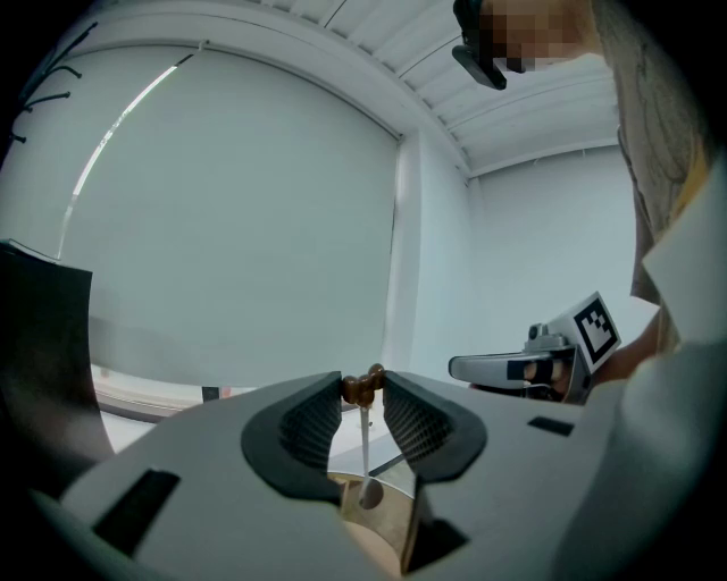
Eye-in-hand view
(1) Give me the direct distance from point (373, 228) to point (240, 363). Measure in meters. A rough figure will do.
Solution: Somewhere around 0.96 meters.
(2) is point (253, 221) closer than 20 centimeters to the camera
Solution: nope
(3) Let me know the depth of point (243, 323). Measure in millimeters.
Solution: 586 millimeters.
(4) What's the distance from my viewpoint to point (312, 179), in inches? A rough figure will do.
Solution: About 30 inches from the camera.
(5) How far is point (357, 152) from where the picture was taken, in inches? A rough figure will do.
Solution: Looks like 36 inches.
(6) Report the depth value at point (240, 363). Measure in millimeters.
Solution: 569 millimeters, roughly.
